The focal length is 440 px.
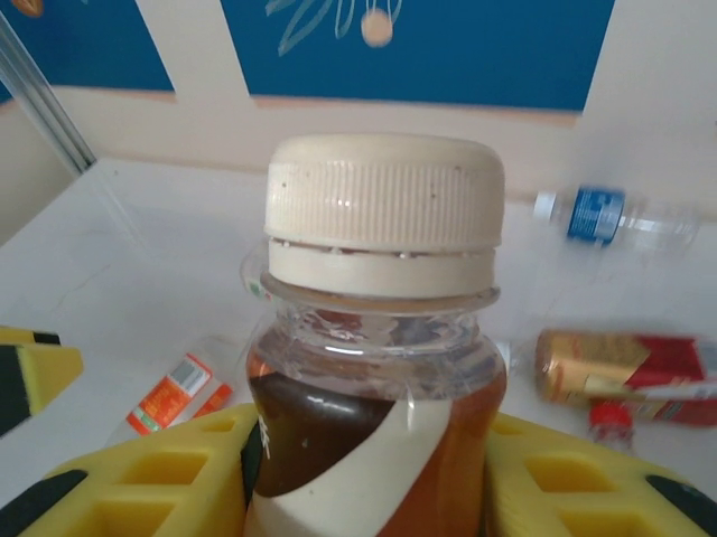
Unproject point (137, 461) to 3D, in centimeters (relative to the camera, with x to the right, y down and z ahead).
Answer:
(-3.3, 2.9, 6.7)

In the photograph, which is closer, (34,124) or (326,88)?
(326,88)

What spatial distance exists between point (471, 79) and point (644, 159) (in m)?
0.216

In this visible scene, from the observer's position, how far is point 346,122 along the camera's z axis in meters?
0.579

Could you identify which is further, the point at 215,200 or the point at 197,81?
the point at 215,200

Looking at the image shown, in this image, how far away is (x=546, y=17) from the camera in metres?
0.419

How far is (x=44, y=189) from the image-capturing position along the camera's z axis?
76.0 cm

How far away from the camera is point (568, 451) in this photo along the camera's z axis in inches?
2.77

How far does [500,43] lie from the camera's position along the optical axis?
44.9 cm

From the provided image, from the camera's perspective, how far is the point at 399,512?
60 mm

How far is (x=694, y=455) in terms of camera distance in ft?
1.171

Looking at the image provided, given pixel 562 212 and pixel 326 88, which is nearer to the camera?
pixel 562 212

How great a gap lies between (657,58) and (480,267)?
48.4 cm

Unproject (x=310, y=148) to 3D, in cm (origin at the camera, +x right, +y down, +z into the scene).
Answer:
(-0.7, -1.7, 6.4)

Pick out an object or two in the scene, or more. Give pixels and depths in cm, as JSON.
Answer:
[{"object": "white-capped bottle", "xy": [381, 337], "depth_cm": 6.5}]

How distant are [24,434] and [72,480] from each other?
50.1 centimetres

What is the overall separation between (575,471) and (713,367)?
1.187 feet

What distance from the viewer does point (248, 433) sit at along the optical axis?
0.250 feet
